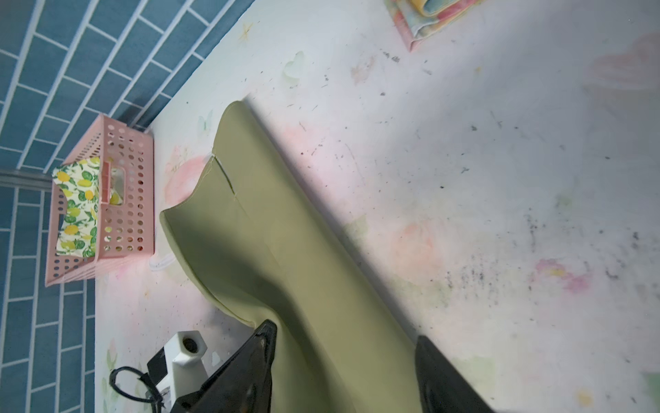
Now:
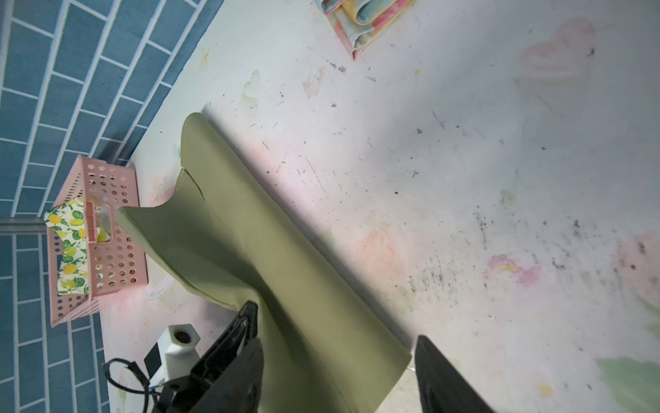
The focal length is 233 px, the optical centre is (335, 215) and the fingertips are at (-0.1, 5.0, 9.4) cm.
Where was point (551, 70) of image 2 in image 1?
[624, 82]
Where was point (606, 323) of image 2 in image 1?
[656, 337]
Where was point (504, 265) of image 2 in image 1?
[552, 269]
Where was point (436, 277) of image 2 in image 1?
[476, 276]
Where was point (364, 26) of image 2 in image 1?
[429, 17]
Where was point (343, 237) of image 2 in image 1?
[379, 227]
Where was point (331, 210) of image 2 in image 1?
[368, 198]
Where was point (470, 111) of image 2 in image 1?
[531, 114]
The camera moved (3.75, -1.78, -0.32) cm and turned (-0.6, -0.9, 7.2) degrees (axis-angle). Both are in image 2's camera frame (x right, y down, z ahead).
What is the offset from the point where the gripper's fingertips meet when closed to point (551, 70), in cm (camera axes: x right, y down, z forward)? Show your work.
In image 1: (624, 82)
Lens distortion: small
Without the rotation = (624, 82) rotated by (0.6, 0.9, -7.2) degrees = (616, 40)
Disparity in x = 616 - 551 = 65 px
Pixels from centre = 616 - 335 = 281 px
Depth = (focal length · move right - pixels from centre · move ahead) / disparity = (233 · 3.75 - 281 · (-0.32)) / 65 = (873.75 - (-89.92)) / 65 = 963.67 / 65 = 14.8 cm
Right of the camera ≈ 13.8 cm
Down from the camera ≈ -8.7 cm
Offset = (right, down, depth) - fingertips = (13.8, -8.7, 14.8) - (-0.1, 5.0, 9.4) = (13.9, -13.7, 5.4) cm
Is that point where the fingertips would close? no
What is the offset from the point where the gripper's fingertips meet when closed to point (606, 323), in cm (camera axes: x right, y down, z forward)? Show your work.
In image 1: (656, 337)
Lens distortion: small
Without the rotation = (656, 337) rotated by (0.6, 0.9, -7.2) degrees = (678, 295)
Disparity in x = 678 - 606 = 72 px
Pixels from centre = 678 - 335 = 343 px
Depth = (focal length · move right - pixels from centre · move ahead) / disparity = (233 · 3.75 - 343 · (-0.32)) / 72 = (873.75 - (-109.76)) / 72 = 983.51 / 72 = 13.7 cm
Right of the camera ≈ 16.0 cm
Down from the camera ≈ 5.9 cm
Offset = (right, down, depth) - fingertips = (16.0, 5.9, 13.7) - (-0.1, 5.0, 9.4) = (16.1, 0.9, 4.3) cm
Is that point where the fingertips would close? no
